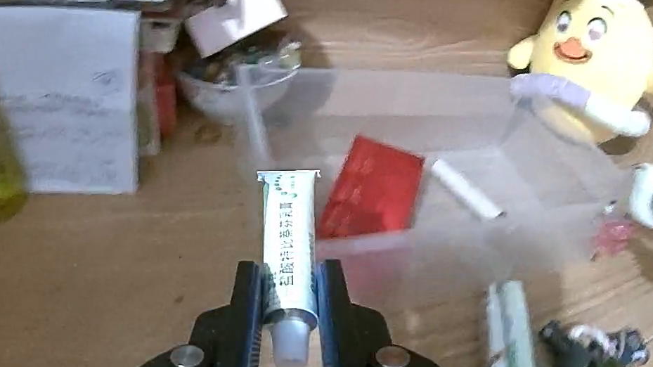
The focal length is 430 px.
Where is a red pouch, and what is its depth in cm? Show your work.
Pixel: (371, 197)
Endpoints: (334, 184), (412, 211)
Apparent size = √((412 − 334)² + (211 − 184)²) = 83 px
Real size ≈ 5.5 cm
Depth = focal length × real size ÷ apparent size = 430 × 5.5 ÷ 83 = 28.5 cm
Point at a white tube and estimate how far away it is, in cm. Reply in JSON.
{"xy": [289, 191], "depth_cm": 13.7}
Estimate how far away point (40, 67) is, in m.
0.226
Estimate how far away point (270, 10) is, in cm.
32.0
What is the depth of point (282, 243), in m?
0.122
